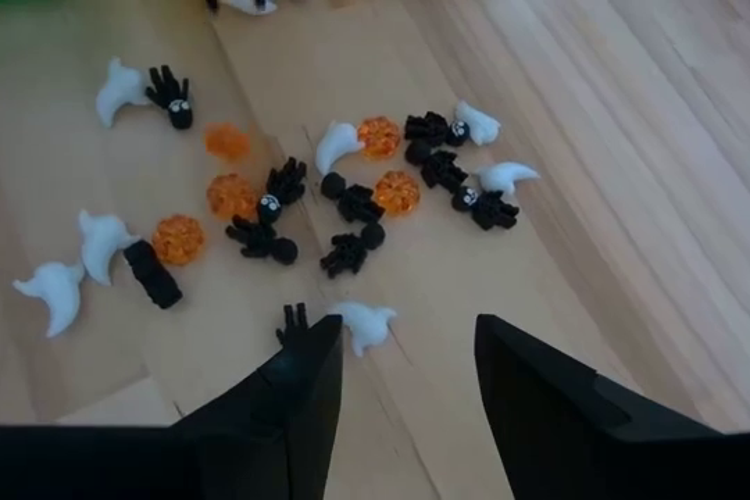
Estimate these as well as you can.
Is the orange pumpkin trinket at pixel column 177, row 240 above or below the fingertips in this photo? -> Above.
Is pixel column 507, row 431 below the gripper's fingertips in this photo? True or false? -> True.
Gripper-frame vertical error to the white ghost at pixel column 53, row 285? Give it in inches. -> Down: 1.0 in.
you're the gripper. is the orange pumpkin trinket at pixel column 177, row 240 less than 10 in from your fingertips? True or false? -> True.
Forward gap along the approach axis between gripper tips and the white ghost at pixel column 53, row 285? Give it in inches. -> 3.2 in.
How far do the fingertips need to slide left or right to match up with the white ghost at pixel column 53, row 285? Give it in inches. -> Left: 5.7 in.
